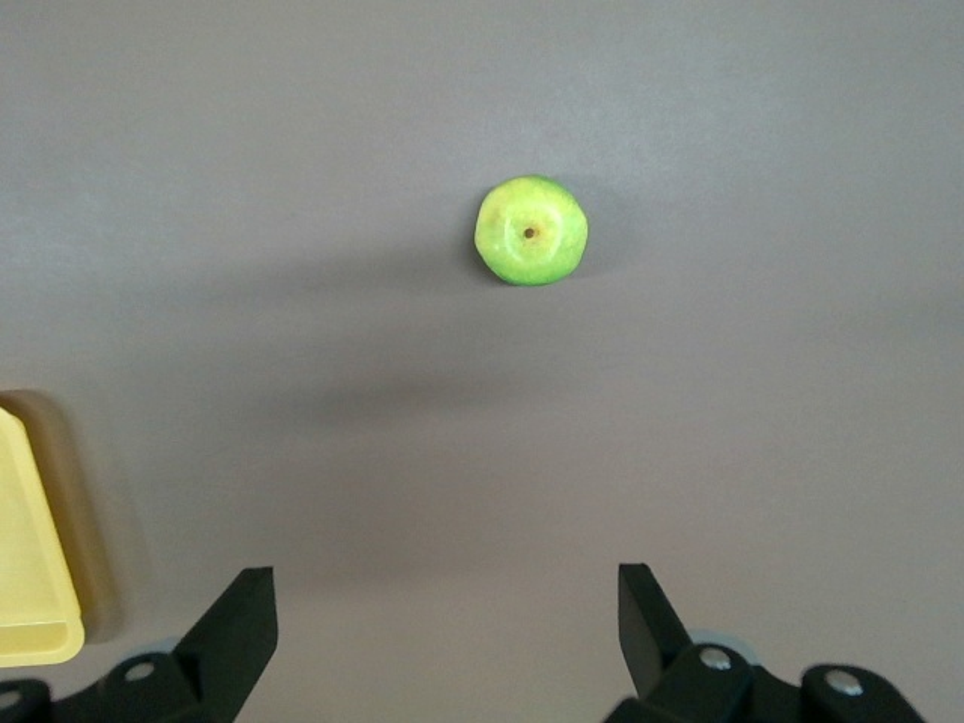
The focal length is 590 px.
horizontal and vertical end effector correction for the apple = 1.7 in right, 4.9 in up
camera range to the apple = 15.7 in
